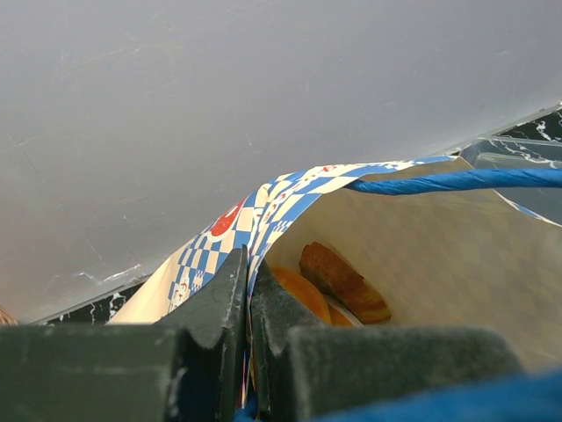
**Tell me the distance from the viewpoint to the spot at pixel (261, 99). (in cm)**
~46.8 centimeters

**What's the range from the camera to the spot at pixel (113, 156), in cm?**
~44.7 centimeters

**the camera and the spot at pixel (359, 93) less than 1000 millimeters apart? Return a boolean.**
True

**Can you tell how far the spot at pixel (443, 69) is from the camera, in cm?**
~52.9 centimeters

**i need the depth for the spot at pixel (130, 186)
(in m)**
~0.476 meters

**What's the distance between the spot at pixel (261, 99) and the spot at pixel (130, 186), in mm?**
~199 millimeters

